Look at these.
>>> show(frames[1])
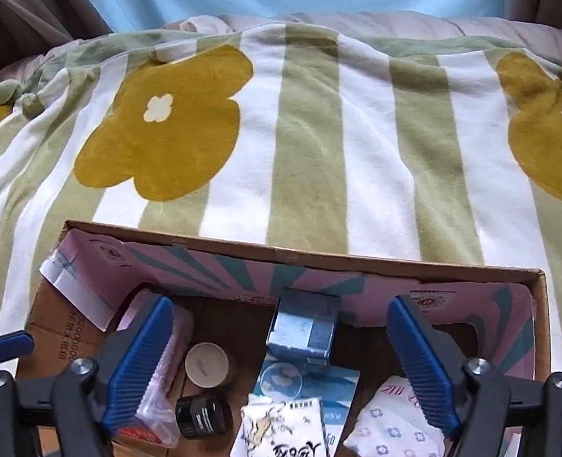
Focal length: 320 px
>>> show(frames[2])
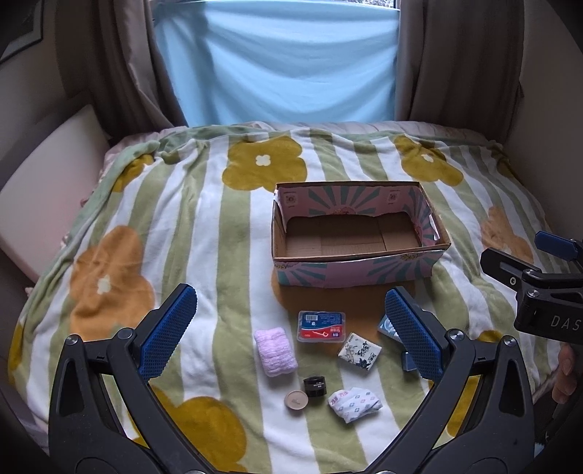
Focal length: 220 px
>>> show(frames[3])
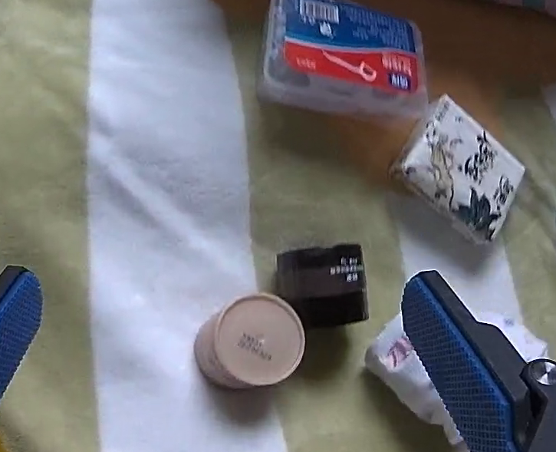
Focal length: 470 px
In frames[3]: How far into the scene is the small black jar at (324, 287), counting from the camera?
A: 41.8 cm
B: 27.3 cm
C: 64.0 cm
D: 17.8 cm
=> D
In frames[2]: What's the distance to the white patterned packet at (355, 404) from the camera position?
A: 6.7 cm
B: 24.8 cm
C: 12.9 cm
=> B
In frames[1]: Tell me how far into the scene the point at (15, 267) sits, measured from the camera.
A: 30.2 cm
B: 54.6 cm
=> A
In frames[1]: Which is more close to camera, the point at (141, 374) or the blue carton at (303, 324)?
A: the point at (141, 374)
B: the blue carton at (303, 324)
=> A
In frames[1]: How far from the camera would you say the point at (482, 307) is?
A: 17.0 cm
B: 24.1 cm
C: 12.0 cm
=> A
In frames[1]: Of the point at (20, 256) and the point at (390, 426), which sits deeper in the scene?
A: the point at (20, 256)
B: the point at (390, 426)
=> A
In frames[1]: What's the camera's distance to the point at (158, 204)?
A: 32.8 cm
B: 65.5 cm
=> A
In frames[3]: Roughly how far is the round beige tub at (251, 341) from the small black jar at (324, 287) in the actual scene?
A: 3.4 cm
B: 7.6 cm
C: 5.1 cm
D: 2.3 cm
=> A
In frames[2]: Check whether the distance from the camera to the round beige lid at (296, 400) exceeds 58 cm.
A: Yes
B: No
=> B
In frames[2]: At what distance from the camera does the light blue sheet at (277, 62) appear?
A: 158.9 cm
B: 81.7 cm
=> B
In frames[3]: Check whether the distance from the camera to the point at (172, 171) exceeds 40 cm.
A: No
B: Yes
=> A
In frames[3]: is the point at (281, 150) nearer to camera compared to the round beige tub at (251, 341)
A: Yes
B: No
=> B
